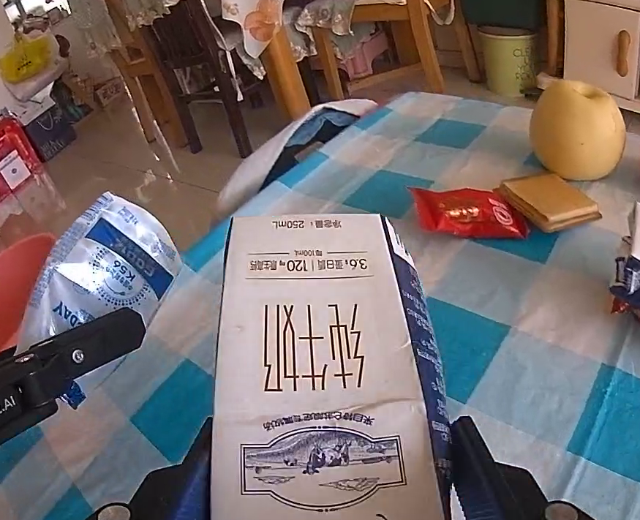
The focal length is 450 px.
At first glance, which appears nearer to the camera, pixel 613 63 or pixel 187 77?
pixel 613 63

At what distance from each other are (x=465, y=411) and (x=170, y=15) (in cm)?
149.3

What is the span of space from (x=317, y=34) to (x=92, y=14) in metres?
0.944

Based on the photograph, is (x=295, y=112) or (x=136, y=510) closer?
(x=136, y=510)

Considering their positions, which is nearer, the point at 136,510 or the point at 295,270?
the point at 136,510

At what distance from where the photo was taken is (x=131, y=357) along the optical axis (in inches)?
11.71

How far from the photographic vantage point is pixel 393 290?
0.432ft

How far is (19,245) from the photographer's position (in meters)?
0.404

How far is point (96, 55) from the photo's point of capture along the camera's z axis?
1.676 metres

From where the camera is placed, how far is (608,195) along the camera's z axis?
297 millimetres

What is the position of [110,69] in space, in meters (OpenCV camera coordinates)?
(-1.751, -1.635, 3.258)

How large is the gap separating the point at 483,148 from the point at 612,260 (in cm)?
17.1

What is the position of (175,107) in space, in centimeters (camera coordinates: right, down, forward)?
(-56.6, -60.8, 164.5)

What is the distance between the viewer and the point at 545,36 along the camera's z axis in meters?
1.250

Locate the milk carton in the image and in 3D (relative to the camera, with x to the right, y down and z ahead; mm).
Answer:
(327, 401), at (2, 34, 107)

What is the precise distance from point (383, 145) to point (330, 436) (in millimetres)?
365

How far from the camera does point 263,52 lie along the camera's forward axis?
1.369 meters

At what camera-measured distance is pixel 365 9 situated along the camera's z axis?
1289 millimetres
